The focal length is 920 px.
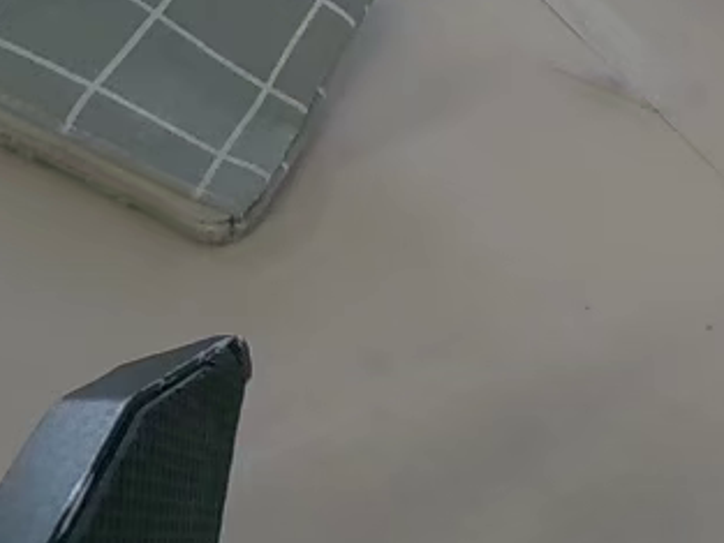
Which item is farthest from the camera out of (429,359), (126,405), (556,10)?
(556,10)

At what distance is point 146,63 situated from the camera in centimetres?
30.1

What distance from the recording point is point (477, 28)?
0.374 m

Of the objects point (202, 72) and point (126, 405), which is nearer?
point (126, 405)

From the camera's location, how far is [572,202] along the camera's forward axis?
32.3 centimetres

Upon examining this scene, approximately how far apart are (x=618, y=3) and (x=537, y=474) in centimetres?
24.8

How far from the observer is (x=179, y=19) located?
1.018 feet

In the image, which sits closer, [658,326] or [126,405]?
[126,405]

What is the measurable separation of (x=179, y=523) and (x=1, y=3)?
264 mm

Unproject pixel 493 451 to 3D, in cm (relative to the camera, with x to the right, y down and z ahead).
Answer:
(3.7, 5.1, 25.5)

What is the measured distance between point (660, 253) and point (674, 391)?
0.193 feet

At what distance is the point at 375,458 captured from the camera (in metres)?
0.247

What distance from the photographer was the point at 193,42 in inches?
12.12

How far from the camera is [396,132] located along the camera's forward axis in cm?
32.6

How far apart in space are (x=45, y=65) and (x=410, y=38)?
13.7cm

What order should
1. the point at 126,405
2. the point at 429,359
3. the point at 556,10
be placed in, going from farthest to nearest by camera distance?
the point at 556,10 → the point at 429,359 → the point at 126,405

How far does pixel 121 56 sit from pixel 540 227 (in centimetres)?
14.7

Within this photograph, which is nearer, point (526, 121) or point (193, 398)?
point (193, 398)

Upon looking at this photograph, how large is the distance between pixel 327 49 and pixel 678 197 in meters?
0.141

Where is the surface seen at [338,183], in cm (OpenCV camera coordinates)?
(-0.7, -2.9, 30.7)

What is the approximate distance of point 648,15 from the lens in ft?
1.333

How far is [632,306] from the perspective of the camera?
11.70 inches

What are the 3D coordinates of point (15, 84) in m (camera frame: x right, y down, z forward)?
(-0.105, -0.057, 0.293)
